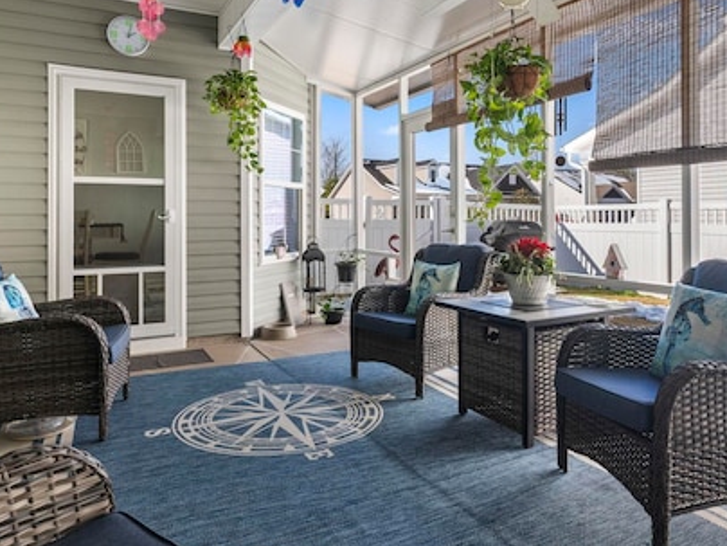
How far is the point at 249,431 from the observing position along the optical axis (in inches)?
129

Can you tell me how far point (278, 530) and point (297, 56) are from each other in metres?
4.71

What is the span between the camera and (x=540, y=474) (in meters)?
2.62

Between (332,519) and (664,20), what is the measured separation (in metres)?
2.76

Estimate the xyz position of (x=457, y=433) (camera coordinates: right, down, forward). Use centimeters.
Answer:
(50, 82, 314)

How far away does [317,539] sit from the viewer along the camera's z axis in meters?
2.21

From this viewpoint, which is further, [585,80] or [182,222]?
[182,222]

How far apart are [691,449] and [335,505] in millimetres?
1335

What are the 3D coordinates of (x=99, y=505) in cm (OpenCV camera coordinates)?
(-62, 55, 154)

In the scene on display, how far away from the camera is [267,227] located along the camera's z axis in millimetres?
5924

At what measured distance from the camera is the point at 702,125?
2.71m

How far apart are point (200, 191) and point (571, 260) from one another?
327 cm

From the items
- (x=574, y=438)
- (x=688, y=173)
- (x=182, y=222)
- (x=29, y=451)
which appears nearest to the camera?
(x=29, y=451)

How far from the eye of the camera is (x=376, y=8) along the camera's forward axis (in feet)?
13.8

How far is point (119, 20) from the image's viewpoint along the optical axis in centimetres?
493

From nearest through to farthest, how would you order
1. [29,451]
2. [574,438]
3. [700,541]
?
[29,451] < [700,541] < [574,438]

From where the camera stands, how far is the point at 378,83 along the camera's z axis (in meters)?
6.01

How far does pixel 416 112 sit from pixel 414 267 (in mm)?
1904

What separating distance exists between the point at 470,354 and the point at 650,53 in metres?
1.84

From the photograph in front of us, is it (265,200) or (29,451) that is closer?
(29,451)

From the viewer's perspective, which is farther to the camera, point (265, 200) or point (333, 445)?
point (265, 200)

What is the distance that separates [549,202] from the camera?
13.0ft

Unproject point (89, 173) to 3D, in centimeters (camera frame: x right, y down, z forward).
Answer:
(-224, -83, 510)
